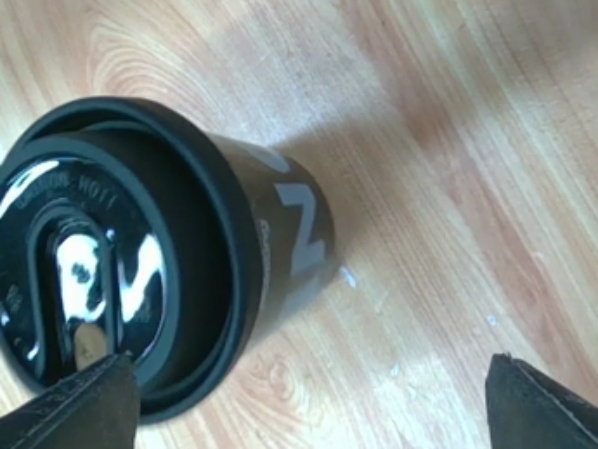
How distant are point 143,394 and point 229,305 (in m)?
0.032

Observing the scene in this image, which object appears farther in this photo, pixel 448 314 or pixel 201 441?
pixel 201 441

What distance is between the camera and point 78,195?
0.187 m

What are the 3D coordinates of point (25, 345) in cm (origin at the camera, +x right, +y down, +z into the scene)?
(-7.4, 3.3, 20.1)

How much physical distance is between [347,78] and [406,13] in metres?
0.030

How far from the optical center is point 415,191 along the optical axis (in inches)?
10.33

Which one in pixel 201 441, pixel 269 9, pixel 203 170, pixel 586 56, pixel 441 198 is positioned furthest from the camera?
pixel 201 441

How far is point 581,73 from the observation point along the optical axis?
23.8 centimetres

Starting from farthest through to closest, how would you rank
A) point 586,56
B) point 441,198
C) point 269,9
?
1. point 269,9
2. point 441,198
3. point 586,56

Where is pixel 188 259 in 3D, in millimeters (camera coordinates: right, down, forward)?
(-26, 8, 176)

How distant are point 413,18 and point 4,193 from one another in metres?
0.144

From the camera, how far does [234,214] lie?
0.183m

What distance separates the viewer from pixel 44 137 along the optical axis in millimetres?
189

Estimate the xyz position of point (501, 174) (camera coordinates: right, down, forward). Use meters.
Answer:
(0.068, -0.016, 0.250)

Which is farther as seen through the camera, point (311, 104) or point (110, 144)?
point (311, 104)

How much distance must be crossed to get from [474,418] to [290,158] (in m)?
0.113

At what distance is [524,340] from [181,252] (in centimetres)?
13.3

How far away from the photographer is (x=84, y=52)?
1.031ft

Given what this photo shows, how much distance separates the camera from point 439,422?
0.266m

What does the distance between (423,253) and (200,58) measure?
114 mm

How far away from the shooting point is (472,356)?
259 millimetres

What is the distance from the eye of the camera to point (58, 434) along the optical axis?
0.104 metres

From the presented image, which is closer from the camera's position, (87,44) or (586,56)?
(586,56)
